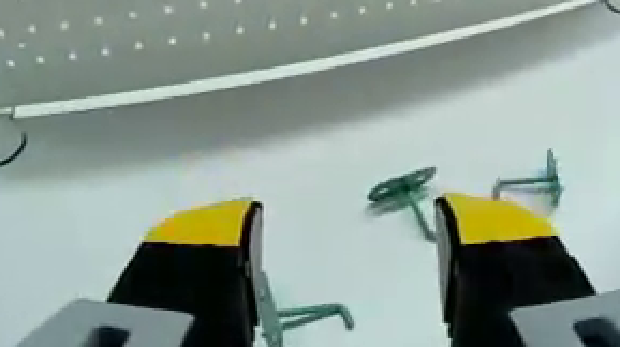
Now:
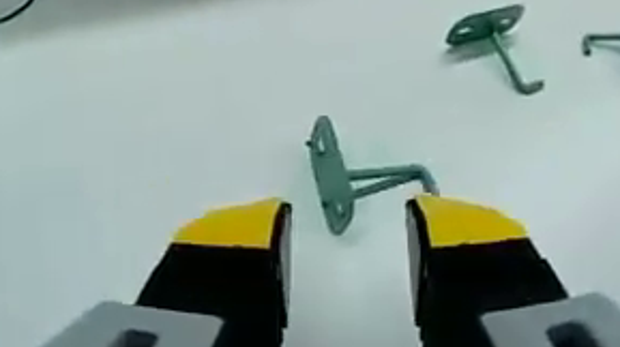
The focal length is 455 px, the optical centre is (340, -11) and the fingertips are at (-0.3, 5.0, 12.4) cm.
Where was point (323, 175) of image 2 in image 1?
[261, 314]
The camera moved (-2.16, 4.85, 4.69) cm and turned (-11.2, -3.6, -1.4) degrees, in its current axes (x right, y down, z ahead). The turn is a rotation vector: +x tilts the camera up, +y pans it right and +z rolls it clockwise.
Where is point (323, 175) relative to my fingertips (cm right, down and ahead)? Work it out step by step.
In image 1: (261, 314)
Lens distortion: too large to triangulate
Depth by eye ≈ 14.8 cm
Right of the camera ≈ -0.6 cm
Down from the camera ≈ 6.4 cm
From the fingertips = (right, down, depth) - fingertips = (-0.6, 6.4, 14.8) - (-0.3, 5.0, 12.4) = (-0.3, 1.4, 2.4) cm
Is that point where the fingertips would close? no
